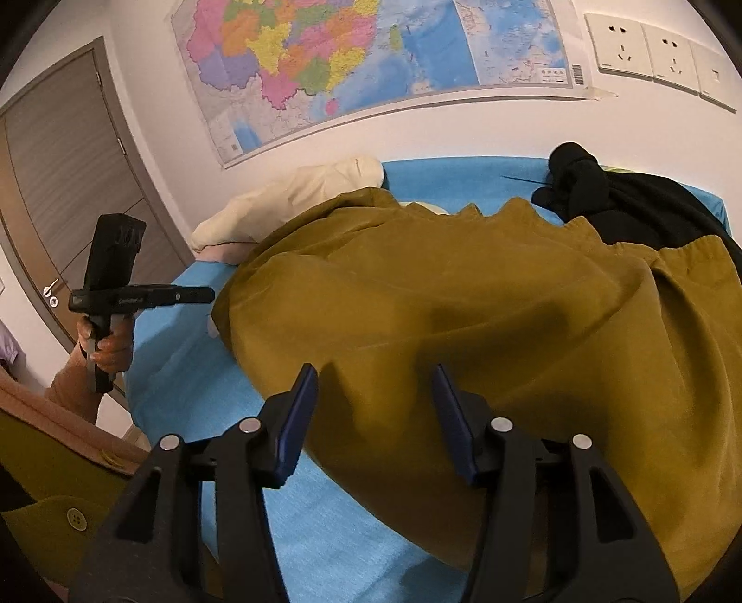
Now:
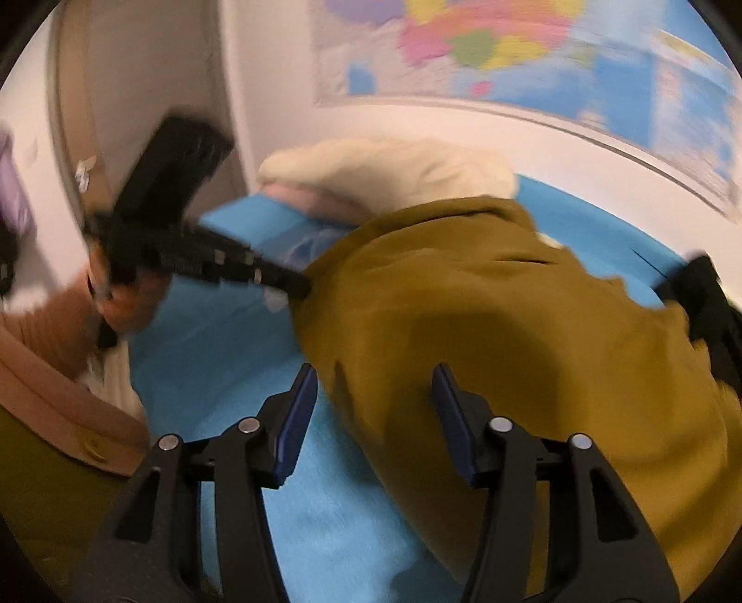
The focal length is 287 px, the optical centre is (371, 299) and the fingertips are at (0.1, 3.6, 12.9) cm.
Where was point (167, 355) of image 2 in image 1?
[150, 386]
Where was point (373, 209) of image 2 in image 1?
[259, 240]
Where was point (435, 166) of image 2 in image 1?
[300, 189]
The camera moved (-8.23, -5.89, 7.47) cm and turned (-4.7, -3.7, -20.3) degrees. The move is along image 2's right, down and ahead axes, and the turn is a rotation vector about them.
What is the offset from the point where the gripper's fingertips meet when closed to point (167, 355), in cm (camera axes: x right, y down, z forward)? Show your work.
Same point in image 1: (150, 386)
Lens distortion: too large to triangulate
Depth by eye ≈ 20.3 cm
Right of the camera ≈ -18.1 cm
Down from the camera ≈ 4.9 cm
From the fingertips = (right, down, depth) - fingertips = (-18.1, 4.9, 20.3) - (0.1, 3.6, 12.9) = (-18.2, 1.3, 7.4) cm
Is that point where the fingertips would close? no
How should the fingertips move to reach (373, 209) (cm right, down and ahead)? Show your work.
Same point in image 1: (259, 240)
Lens distortion: too large to triangulate
Depth by eye ≈ 31.1 cm
Right of the camera ≈ 0.2 cm
Down from the camera ≈ -10.1 cm
From the fingertips = (right, down, depth) - fingertips = (0.2, -10.1, 31.1) - (0.1, 3.6, 12.9) = (0.1, -13.7, 18.2) cm
Is that point where the fingertips would close? no
